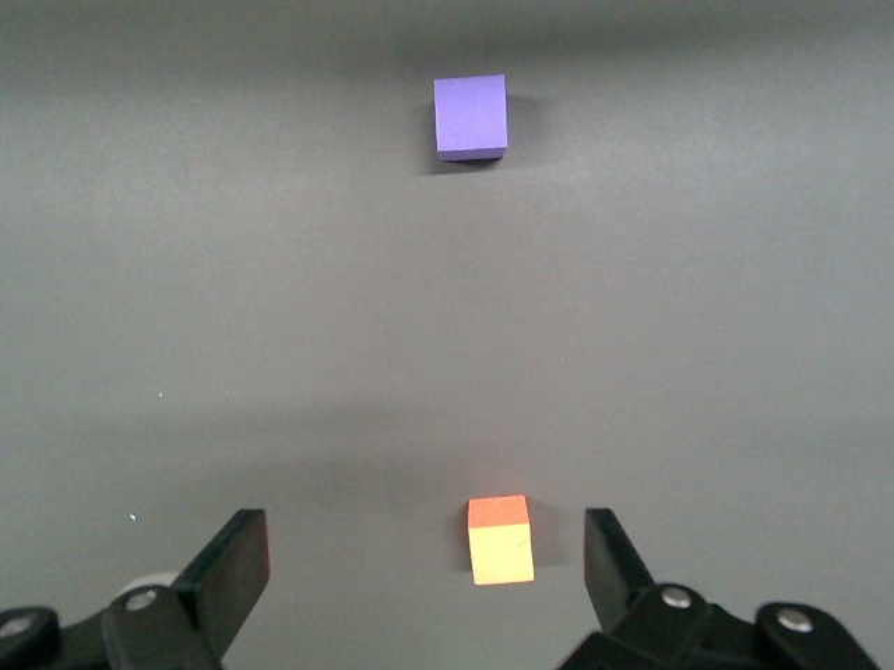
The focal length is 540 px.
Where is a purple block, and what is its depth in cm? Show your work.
Location: (470, 103)
Edge pixels: (436, 120), (506, 116)
Span in the image = √((506 − 436)² + (120 − 116)²) = 70 px
Physical span ≈ 6.0 cm
Distance from the camera = focal length × physical span / span in the image = 540 × 6.0 / 70 = 46.3 cm
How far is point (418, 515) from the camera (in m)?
0.593
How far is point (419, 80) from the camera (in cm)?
51.5
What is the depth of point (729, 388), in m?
0.554
